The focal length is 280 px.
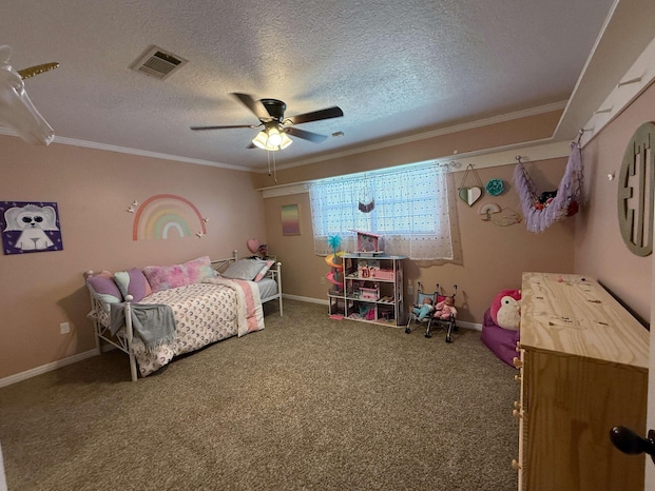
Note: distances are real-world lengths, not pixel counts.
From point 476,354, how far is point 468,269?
1000mm

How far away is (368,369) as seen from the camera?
8.29 ft

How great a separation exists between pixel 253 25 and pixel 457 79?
4.96 feet

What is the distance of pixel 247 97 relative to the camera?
183 centimetres

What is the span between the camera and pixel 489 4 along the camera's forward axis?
137cm

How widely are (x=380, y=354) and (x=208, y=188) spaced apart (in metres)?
3.40

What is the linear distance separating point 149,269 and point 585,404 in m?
3.95

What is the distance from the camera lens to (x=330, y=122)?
2855 millimetres

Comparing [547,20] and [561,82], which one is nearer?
[547,20]

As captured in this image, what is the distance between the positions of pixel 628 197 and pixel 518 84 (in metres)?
1.28

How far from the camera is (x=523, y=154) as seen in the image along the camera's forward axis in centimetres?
283

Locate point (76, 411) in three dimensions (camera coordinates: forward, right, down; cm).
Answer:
(212, -192, 127)

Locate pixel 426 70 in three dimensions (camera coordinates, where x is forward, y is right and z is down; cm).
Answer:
(193, 70, -124)

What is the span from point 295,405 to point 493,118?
3297mm

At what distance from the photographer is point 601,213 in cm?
192

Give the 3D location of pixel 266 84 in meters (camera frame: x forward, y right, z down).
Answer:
(2.03, -0.45, -1.19)

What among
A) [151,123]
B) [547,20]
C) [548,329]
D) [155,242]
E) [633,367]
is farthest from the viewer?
[155,242]

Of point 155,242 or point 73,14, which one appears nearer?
point 73,14

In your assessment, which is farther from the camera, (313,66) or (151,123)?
(151,123)

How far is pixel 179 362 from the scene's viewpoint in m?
2.79

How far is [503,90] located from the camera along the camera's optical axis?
2273mm

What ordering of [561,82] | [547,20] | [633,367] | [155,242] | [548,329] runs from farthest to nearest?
[155,242] > [561,82] > [547,20] > [548,329] > [633,367]

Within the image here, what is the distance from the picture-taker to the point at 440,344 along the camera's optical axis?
9.63 feet
